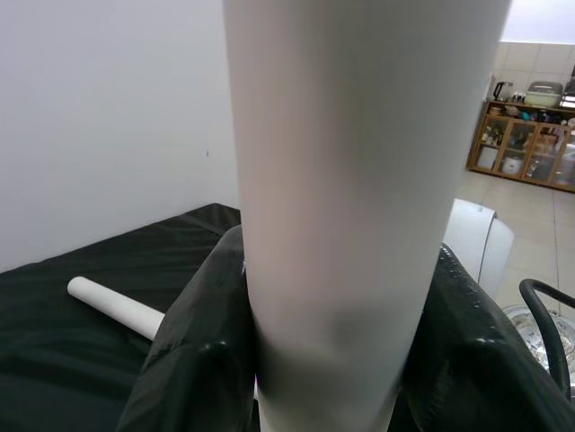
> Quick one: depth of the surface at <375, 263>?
5.2 centimeters
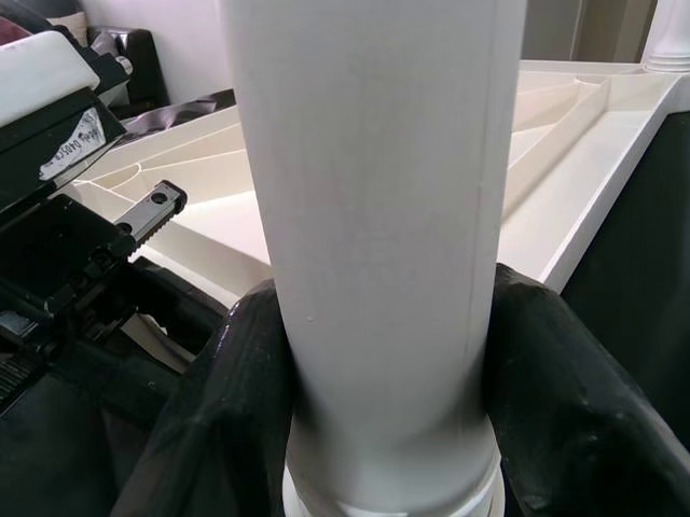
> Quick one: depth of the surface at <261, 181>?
6.2 centimeters
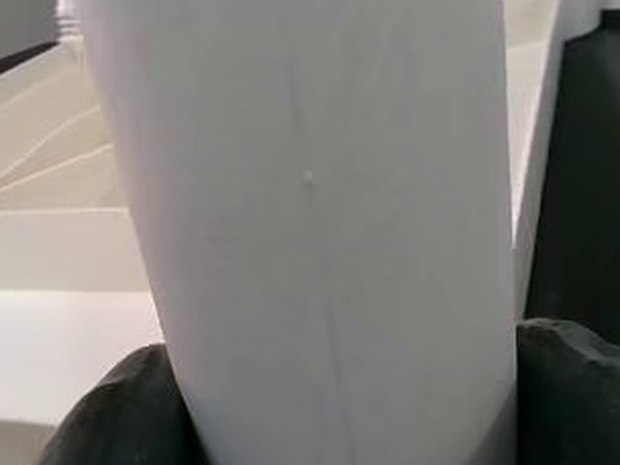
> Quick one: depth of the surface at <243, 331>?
7.1 centimeters
